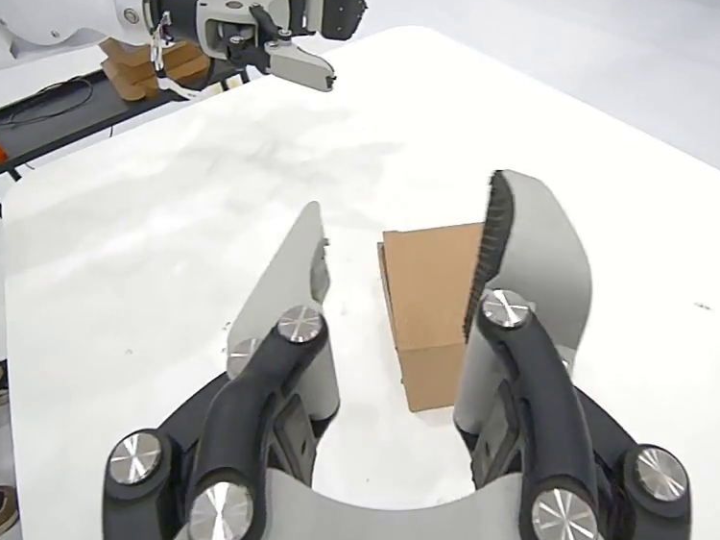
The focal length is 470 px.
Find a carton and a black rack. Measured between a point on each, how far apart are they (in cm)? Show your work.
Carton: pixel (425, 315), depth ≈ 25.7 cm
Black rack: pixel (70, 117), depth ≈ 124.4 cm
Offset across the image ≈ 95.0 cm
Depth offset = 124.4 - 25.7 = 98.7 cm
Total distance = √(offset across the image² + depth offset²) = √(95.0² + 98.7²) = 137.0 cm
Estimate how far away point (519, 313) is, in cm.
8.1
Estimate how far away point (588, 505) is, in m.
0.058
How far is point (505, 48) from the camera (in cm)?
201.6
